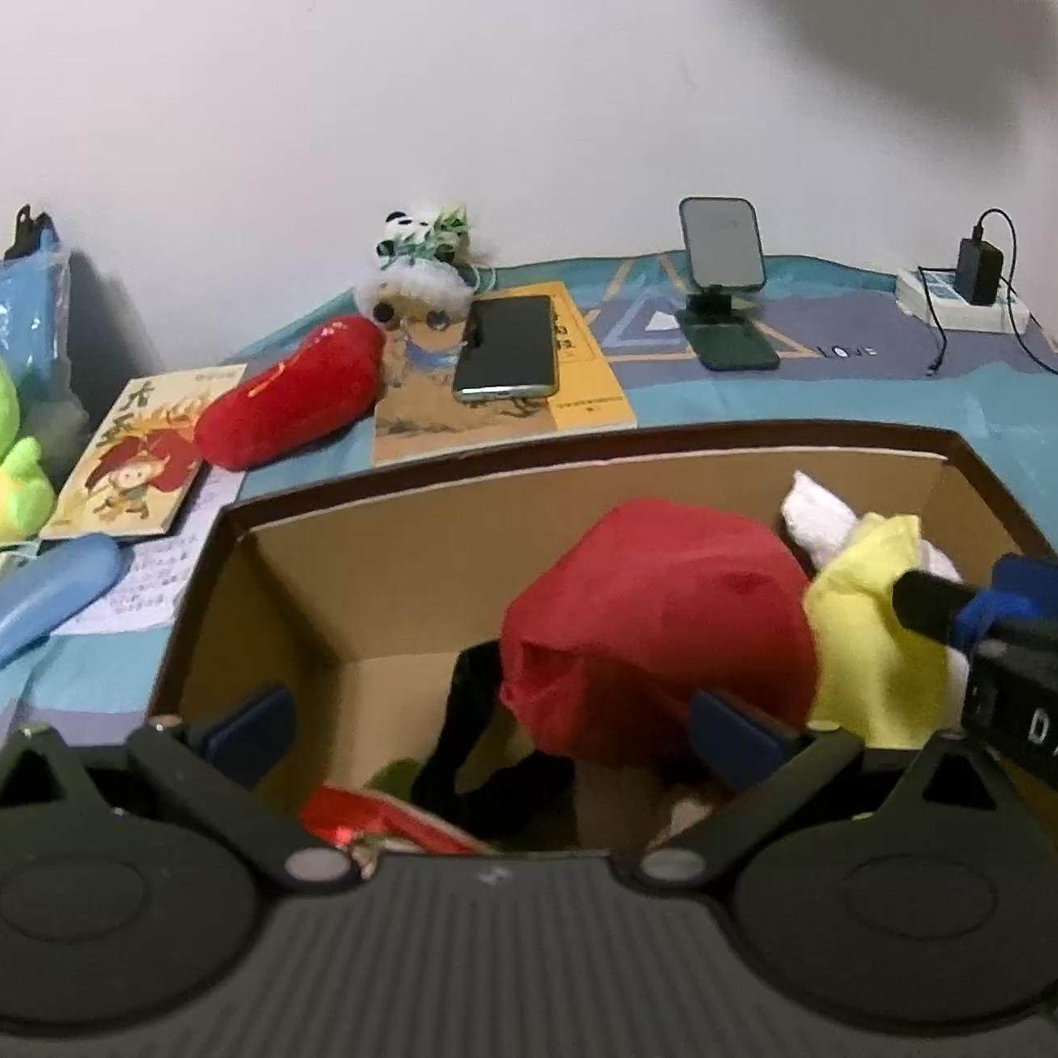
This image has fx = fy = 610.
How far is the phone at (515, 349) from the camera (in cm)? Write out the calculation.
Physical size ≈ 7.5 cm
Opposite edges: (459, 352), (556, 348)
Size in pixels = √((556 - 459)² + (352 - 348)²) = 97 px
Depth = focal length · physical size / size in pixels = 610 · 7.5 / 97 = 47.2 cm
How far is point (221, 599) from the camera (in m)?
0.20
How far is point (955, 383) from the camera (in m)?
0.39
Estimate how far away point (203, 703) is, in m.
0.18
